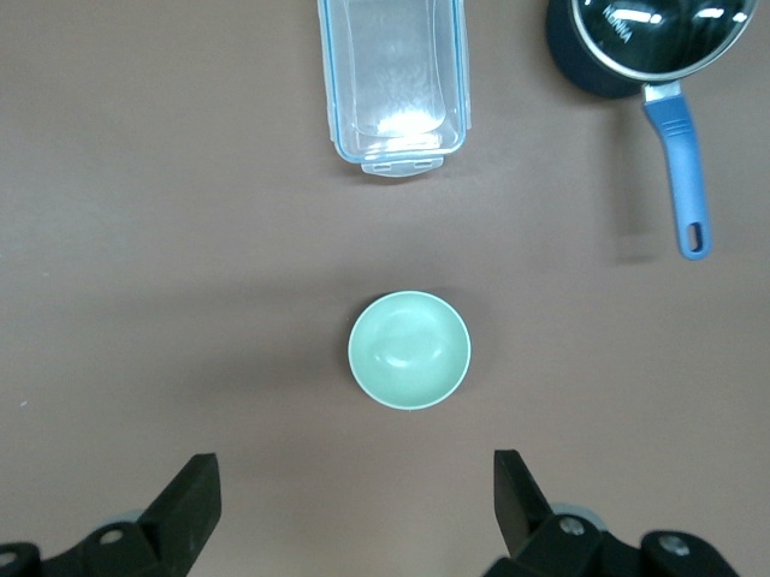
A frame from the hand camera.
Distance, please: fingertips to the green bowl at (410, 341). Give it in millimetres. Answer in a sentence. The gap between the jaw tips and the green bowl at (410, 341) is about 398 millimetres.
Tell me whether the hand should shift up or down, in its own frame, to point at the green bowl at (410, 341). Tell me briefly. Go down.
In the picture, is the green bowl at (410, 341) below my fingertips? No.
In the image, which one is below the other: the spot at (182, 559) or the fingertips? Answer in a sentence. The spot at (182, 559) appears below the fingertips in the image.
